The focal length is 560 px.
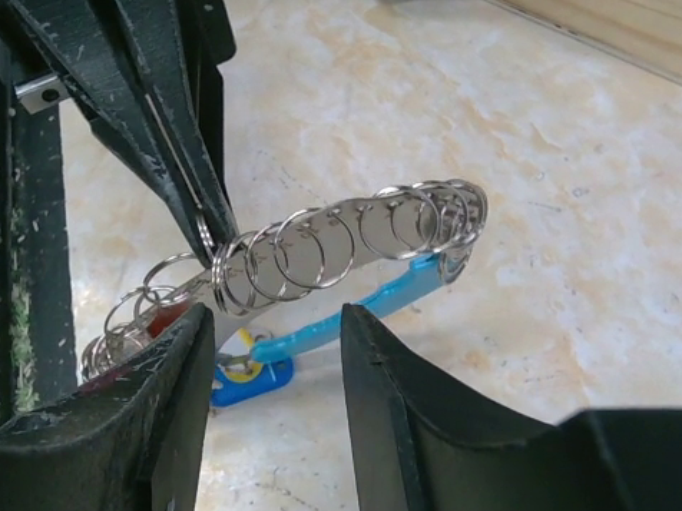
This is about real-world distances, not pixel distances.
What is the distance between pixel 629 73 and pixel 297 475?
0.344 metres

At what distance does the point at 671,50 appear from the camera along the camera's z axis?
38.0 centimetres

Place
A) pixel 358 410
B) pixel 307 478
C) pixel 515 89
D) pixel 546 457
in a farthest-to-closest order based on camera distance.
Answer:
pixel 515 89 > pixel 307 478 > pixel 358 410 > pixel 546 457

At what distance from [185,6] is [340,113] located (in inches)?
8.24

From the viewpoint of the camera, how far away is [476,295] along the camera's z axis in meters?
0.322

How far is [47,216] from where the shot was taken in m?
0.343

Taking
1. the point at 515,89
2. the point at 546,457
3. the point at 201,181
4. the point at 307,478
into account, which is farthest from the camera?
the point at 515,89

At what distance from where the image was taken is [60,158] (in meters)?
0.361

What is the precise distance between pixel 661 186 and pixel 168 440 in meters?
0.361

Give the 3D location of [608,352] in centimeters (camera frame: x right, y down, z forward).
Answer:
(14.1, 5.2, 31.1)

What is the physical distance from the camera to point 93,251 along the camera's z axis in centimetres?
32.3

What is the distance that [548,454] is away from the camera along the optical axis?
4.3 centimetres

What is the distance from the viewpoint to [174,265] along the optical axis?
0.321m

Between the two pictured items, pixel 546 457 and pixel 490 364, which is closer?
pixel 546 457

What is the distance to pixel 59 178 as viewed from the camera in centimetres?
35.5

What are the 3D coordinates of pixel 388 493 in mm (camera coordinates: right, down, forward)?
(7, 35, 85)

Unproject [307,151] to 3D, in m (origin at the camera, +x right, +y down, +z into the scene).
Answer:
(-0.022, -0.067, 0.360)

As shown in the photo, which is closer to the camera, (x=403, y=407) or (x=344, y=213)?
(x=403, y=407)

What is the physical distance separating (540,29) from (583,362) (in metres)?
0.246

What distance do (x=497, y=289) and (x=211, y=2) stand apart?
219 mm

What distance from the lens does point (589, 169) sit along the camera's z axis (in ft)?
1.188

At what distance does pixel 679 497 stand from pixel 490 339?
11.25 inches
